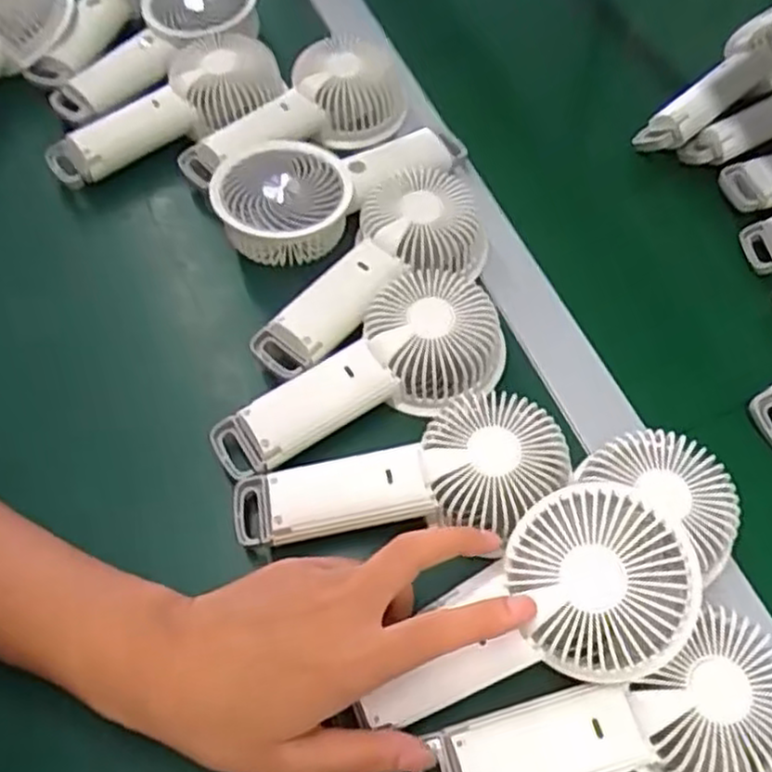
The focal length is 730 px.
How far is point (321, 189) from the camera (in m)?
0.476
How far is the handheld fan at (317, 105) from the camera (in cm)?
54.5
